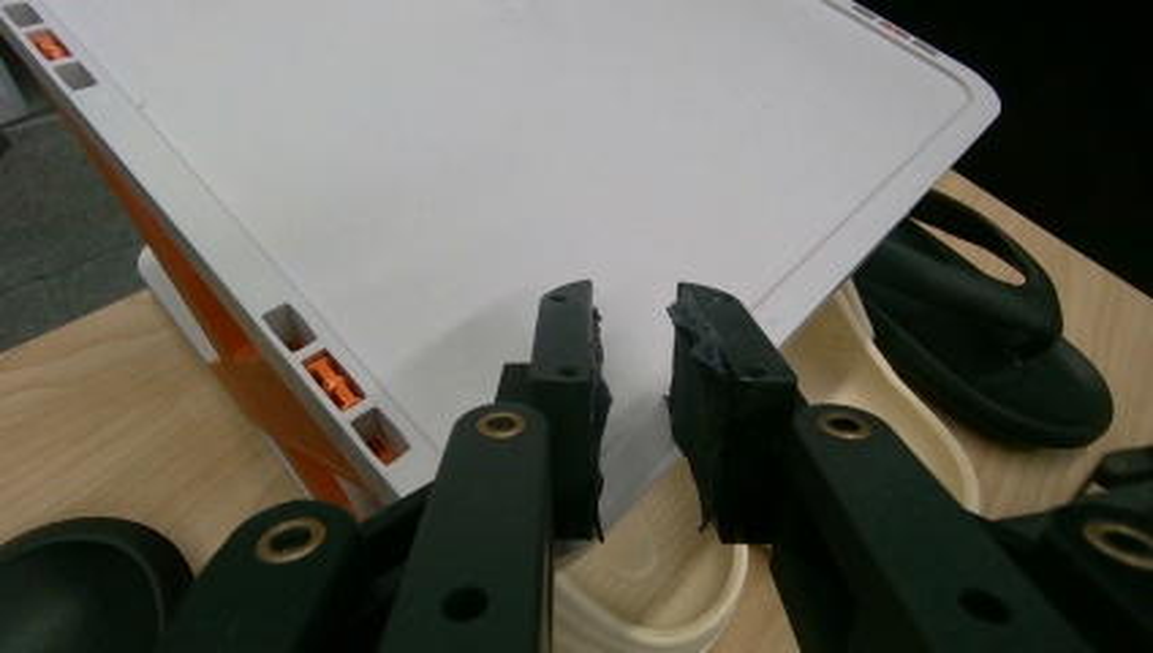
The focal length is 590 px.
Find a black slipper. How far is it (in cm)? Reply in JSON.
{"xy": [966, 327], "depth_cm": 34.6}
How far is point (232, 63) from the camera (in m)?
0.143
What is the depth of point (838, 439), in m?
0.069
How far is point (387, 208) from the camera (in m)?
0.120
